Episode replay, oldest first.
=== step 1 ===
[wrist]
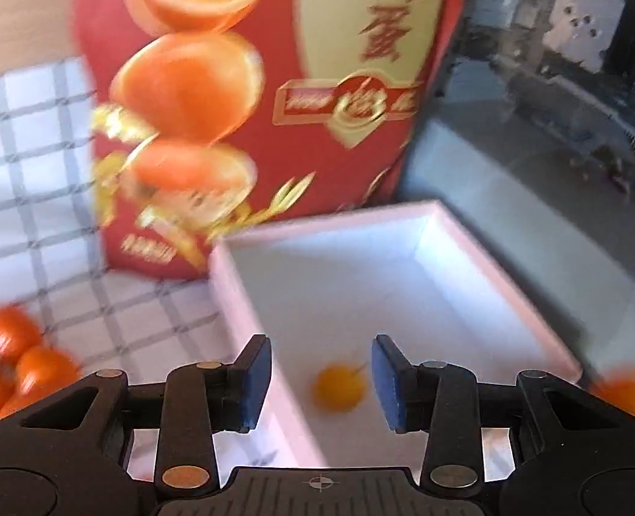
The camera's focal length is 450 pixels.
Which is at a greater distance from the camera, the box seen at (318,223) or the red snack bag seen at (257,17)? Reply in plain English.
The box is more distant.
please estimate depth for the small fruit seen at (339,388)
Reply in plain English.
The small fruit seen at (339,388) sits about 293 mm away.
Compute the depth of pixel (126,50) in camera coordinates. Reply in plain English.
The camera is 217 mm from pixel (126,50).
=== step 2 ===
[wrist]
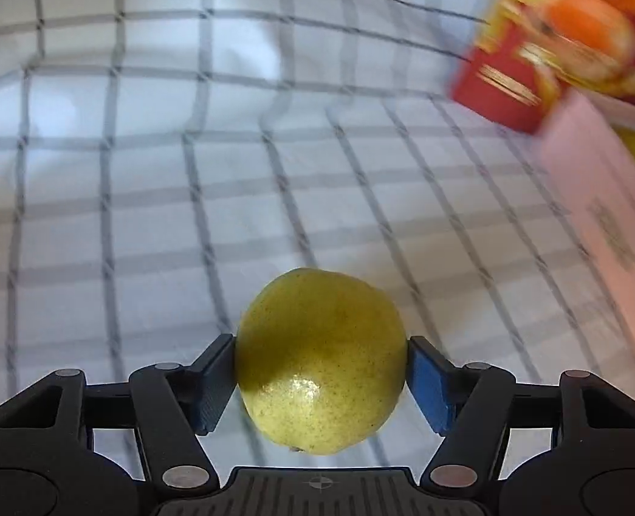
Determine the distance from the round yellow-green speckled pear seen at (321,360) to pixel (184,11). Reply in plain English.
Around 192 mm.
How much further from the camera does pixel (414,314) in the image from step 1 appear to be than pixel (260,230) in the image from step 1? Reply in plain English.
Looks like 56 mm.
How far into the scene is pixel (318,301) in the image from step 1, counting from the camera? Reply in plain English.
That's 360 mm.
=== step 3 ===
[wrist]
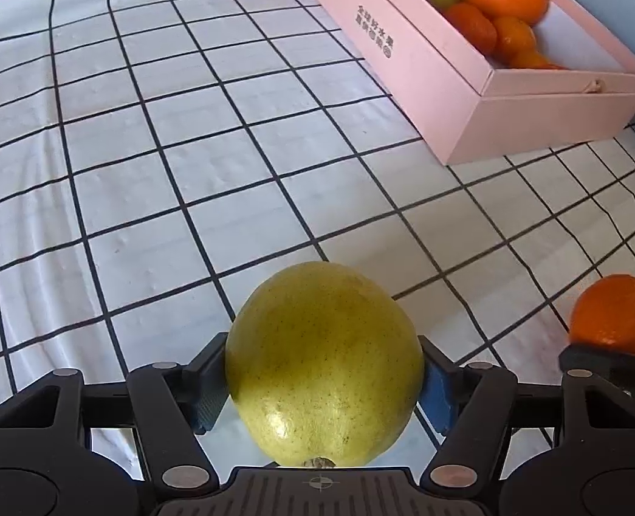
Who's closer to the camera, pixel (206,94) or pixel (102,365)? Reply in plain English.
Pixel (102,365), by the look of it.
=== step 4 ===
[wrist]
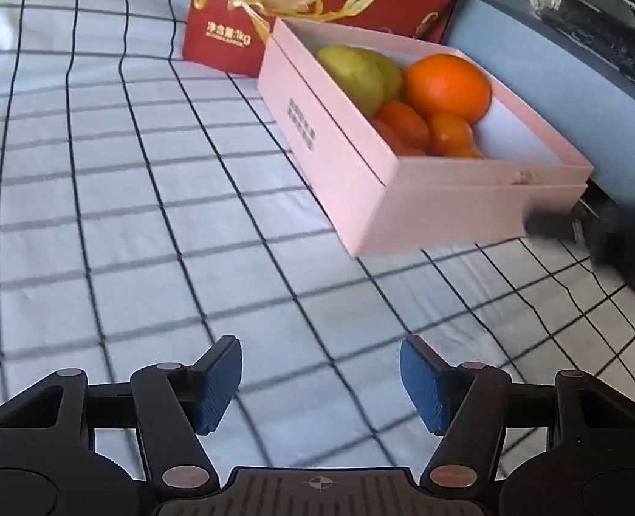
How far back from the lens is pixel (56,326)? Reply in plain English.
Depth: 173 mm.
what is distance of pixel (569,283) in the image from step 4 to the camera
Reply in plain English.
The camera is 296 mm from pixel (569,283) in the image from step 4.
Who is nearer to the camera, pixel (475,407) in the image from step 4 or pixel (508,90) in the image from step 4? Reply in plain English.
Pixel (475,407) in the image from step 4, by the look of it.
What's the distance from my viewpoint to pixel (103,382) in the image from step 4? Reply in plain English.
Approximately 164 mm.
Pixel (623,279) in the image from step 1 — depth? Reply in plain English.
Its depth is about 268 mm.
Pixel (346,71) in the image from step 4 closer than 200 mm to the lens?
no
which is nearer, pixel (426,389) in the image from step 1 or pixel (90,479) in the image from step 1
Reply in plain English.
Going with pixel (90,479) in the image from step 1.
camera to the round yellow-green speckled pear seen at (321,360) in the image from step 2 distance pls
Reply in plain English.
I'd say 123 mm.
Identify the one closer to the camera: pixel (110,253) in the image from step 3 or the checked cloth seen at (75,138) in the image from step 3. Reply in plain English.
Looks like pixel (110,253) in the image from step 3.
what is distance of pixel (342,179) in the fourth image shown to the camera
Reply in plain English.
Roughly 255 mm.
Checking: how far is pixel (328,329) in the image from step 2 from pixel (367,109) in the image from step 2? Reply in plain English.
~207 mm
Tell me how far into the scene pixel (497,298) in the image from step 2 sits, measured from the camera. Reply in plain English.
It's about 233 mm away.
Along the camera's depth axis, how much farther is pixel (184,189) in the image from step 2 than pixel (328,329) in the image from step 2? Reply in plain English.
I'd say 99 mm.
